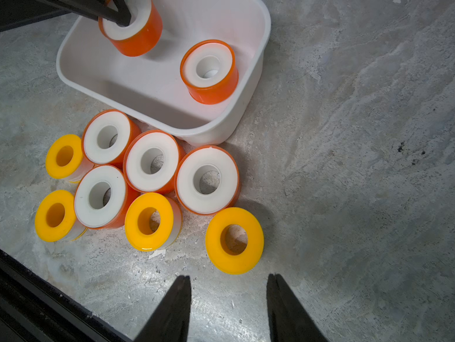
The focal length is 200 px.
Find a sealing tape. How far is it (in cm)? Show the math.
Pixel: (56, 223)
Opposite edges: (47, 195), (65, 240)
Size in the image = sqrt((65 - 47)^2 + (240 - 195)^2) = 48 px
True size: about 6.0 cm
Depth = focal length * true size / size in the image = 200 * 6.0 / 48 = 25.0 cm
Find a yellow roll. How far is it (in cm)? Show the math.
Pixel: (233, 263)
Opposite edges: (205, 240), (263, 240)
Size in the image = 263 - 205 = 58 px
True size: about 5.6 cm
Depth = focal length * true size / size in the image = 200 * 5.6 / 58 = 19.3 cm
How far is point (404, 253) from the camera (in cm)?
18.1
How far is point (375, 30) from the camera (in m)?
0.238
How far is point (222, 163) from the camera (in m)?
0.212
